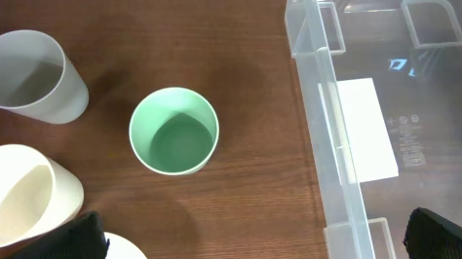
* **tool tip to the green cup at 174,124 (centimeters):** 27
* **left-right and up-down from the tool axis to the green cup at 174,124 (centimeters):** 9 to the left, 9 down
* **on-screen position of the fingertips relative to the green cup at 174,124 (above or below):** below
